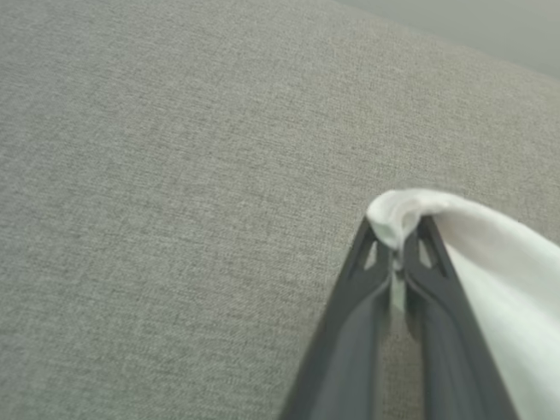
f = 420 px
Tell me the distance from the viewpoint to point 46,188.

18cm

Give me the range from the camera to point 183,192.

19cm

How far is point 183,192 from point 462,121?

17cm

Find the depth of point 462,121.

25cm

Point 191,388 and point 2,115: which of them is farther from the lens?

point 2,115

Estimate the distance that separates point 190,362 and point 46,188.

9cm

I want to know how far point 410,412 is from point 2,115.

21cm

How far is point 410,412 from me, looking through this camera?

14cm

